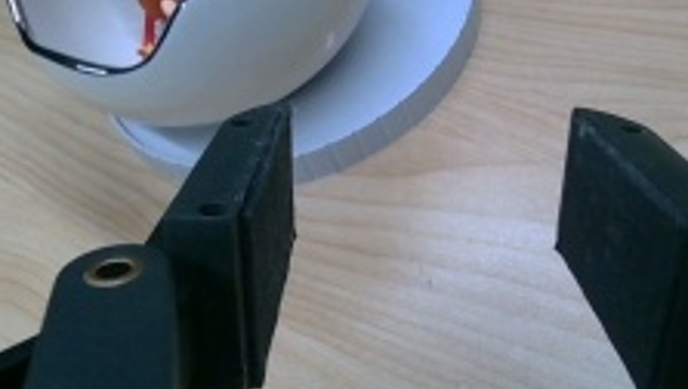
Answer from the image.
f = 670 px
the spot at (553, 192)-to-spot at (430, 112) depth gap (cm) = 3.3
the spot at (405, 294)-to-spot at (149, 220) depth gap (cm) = 4.8
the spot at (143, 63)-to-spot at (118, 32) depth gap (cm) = 7.1
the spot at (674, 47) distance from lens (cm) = 23.4
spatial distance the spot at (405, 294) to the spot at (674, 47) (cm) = 13.3
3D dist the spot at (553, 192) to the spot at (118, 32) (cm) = 17.9
